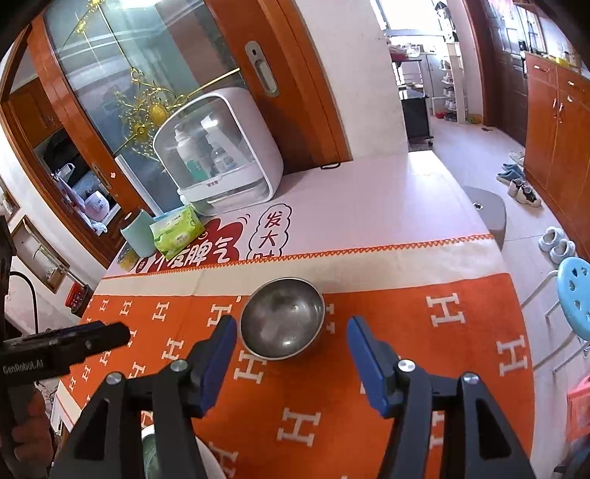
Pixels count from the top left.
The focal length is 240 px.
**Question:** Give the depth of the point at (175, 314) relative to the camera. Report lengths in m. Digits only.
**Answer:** 0.410

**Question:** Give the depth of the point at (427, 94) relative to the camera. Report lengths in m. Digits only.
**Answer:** 2.144

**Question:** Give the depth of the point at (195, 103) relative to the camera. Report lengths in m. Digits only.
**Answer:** 0.443

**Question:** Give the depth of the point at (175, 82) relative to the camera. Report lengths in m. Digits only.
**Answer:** 0.497

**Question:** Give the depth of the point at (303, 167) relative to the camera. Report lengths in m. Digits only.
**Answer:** 0.638

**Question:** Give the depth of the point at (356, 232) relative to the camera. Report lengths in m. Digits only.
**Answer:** 0.399

